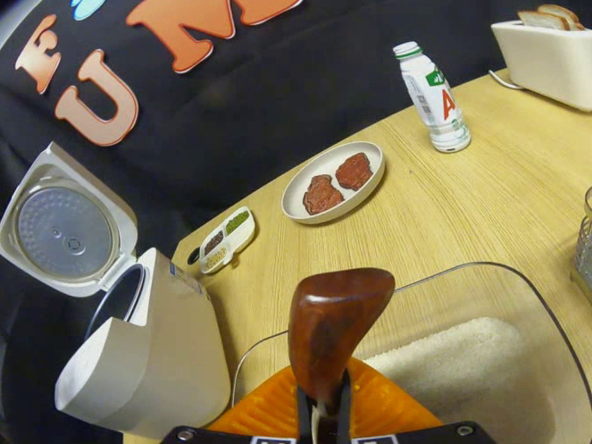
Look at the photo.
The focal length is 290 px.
Please tell me the depth of the surface at [427, 259] as seen from the camera.
Options: 10.9 inches | 17.0 inches
Answer: 10.9 inches
is the surface at [246, 150] nearer to camera compared to the surface at [486, 191]
Options: No | Yes
Answer: No
The surface at [486, 191] is how far from the surface at [444, 436]?
Options: 54.3 inches | 113.4 inches | 26.0 inches | 12.4 inches
Answer: 12.4 inches
What's the depth of the surface at [169, 121] in this frame?
Options: 12.1 inches | 56.4 inches | 5.6 inches | 26.1 inches
Answer: 26.1 inches
How far away does the surface at [128, 288] sit from the point where this was shot?
Options: 15.5 inches | 7.7 inches
Answer: 15.5 inches
Which of these two is further from the camera: the surface at [354, 198], the surface at [444, 436]?
Options: the surface at [444, 436] | the surface at [354, 198]
Answer: the surface at [354, 198]
